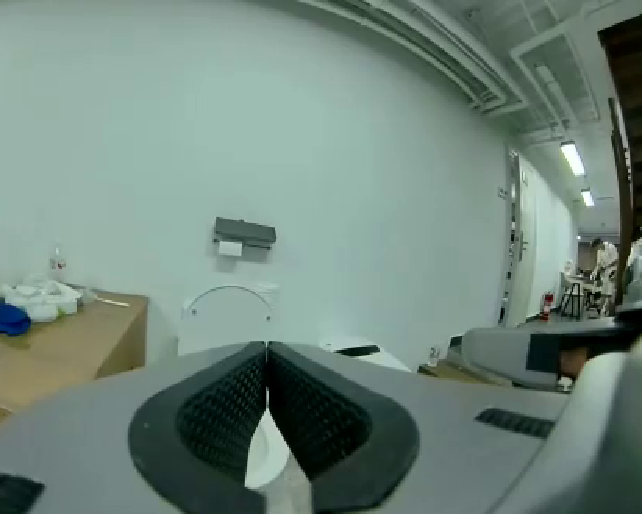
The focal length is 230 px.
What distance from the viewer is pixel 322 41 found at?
1.179m

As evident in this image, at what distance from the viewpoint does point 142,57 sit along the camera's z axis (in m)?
0.713

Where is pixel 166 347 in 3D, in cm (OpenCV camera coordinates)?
(-73.1, 47.5, 98.2)

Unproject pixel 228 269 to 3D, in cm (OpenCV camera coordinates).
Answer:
(-43.9, 6.8, 108.6)

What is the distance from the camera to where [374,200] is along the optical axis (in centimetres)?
144.4

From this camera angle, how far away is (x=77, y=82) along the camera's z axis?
22.41 inches

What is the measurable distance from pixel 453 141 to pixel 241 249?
1945 millimetres

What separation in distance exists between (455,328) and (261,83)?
237.4cm

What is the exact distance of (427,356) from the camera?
1896 mm

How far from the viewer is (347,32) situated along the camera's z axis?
1265 millimetres

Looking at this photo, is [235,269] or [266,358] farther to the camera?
[235,269]

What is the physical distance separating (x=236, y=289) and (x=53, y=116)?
1258mm

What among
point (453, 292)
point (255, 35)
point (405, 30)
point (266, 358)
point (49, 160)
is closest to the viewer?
point (266, 358)

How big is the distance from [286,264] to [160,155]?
83.3 cm

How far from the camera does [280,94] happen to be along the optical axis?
3.578ft

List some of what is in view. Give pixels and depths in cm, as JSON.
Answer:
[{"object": "raised lid", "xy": [222, 316], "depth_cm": 80.9}]

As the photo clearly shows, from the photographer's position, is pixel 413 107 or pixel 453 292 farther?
pixel 453 292

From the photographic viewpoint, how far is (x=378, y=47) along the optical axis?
140.0cm
